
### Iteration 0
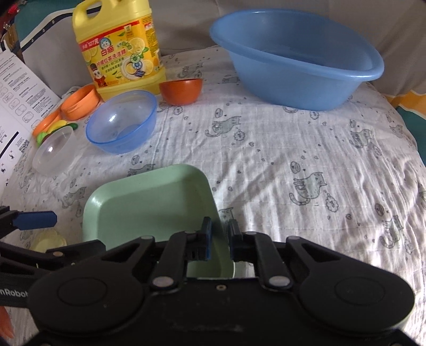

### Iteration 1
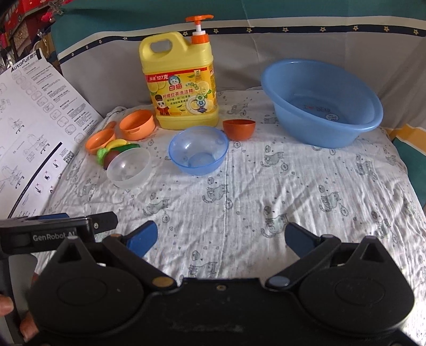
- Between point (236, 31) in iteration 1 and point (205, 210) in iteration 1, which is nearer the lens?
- Point (205, 210) in iteration 1 is nearer the lens.
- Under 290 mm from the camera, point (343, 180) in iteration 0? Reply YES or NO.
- YES
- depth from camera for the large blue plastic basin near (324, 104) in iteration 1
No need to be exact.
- Around 452 mm.
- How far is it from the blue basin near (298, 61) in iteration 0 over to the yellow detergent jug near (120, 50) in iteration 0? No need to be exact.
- 271 mm or so.
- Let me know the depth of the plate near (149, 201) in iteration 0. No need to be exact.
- Maybe 182 mm.
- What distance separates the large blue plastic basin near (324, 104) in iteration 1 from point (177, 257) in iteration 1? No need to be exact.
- ~494 mm
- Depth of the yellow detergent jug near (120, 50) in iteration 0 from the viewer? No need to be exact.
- About 246 mm.
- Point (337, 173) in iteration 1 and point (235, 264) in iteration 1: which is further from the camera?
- It's point (337, 173) in iteration 1.
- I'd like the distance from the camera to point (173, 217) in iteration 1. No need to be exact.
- Somewhere near 302 mm.
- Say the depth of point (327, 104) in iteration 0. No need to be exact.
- 233 mm, roughly.
